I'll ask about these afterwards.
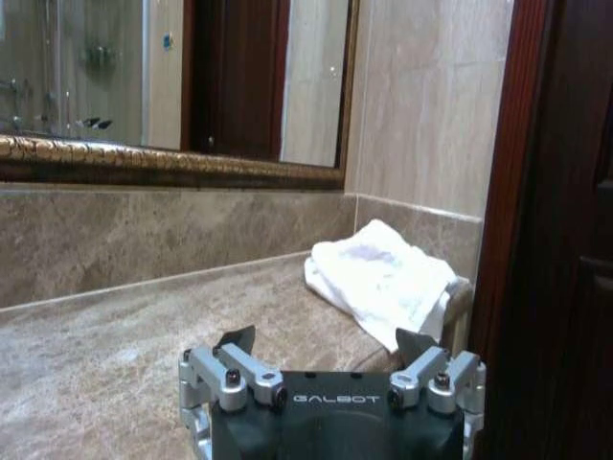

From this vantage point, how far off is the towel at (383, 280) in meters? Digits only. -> 0.483
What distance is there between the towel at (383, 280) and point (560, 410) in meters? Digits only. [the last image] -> 0.619
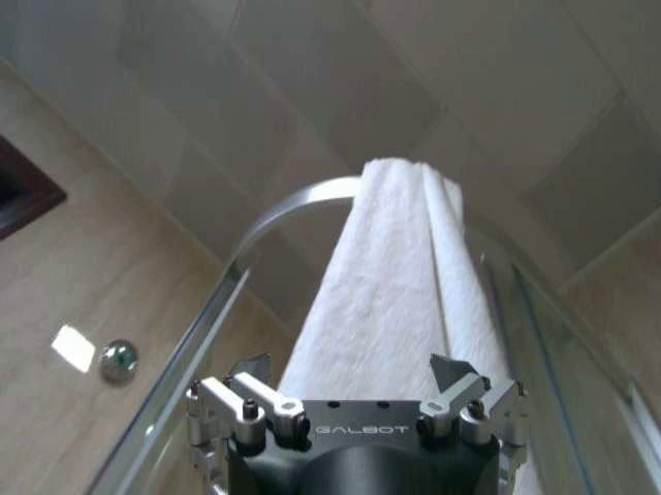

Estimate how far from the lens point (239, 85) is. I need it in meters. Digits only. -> 1.045
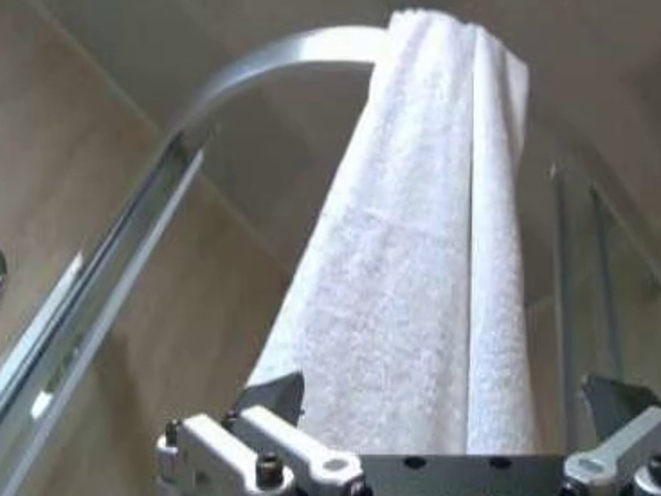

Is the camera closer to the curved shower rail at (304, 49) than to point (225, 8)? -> Yes.
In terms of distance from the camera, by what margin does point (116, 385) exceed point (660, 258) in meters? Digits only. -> 0.352
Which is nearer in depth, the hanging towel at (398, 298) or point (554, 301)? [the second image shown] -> hanging towel at (398, 298)
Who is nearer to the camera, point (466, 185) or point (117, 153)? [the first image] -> point (117, 153)
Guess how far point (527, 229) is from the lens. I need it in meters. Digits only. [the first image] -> 0.770
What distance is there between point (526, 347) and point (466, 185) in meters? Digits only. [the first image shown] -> 0.347
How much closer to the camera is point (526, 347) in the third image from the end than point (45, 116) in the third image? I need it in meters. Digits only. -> 0.518
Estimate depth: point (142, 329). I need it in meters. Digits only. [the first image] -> 0.389
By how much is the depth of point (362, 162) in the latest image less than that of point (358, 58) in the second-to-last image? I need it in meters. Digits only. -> 0.422
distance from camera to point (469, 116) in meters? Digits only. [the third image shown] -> 0.599
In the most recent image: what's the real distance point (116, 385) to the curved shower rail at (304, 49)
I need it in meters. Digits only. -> 0.663
